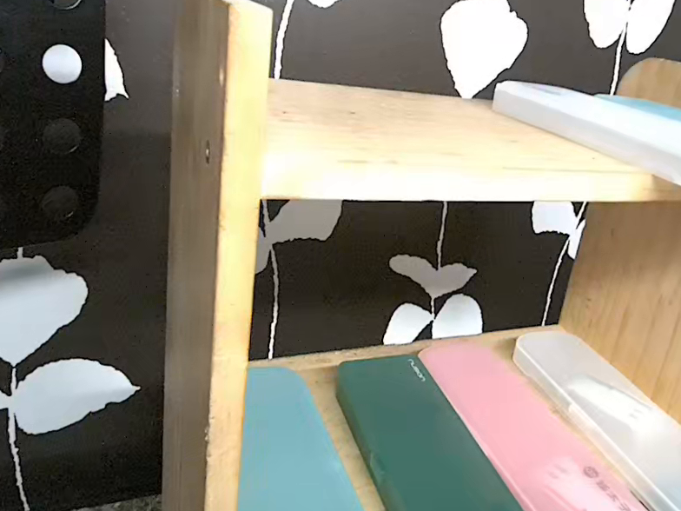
how far is it the point at x=437, y=87 to the point at x=638, y=339
Answer in mm. Use a full sentence.
=> The point at x=437, y=87 and the point at x=638, y=339 sit about 309mm from each other.
how far is it the point at x=494, y=37 to the point at x=319, y=373
Answer in mm. Use a full sentence.
=> The point at x=494, y=37 and the point at x=319, y=373 sit about 378mm from each other.
how far is it the point at x=274, y=372 to the point at x=481, y=499
Answer in mm. Use a full sentence.
=> The point at x=274, y=372 and the point at x=481, y=499 sit about 178mm from each other.
Compute the depth of the point at x=274, y=372 in camera coordinates. Answer in mm. Use a full sentence.
=> The point at x=274, y=372 has a depth from the camera of 454mm.
As seen in the photo, which lies farther from the camera: the point at x=437, y=87 or the point at x=319, y=373? Use a full sentence.
=> Given the point at x=437, y=87 and the point at x=319, y=373, the farther one from the lens is the point at x=437, y=87.
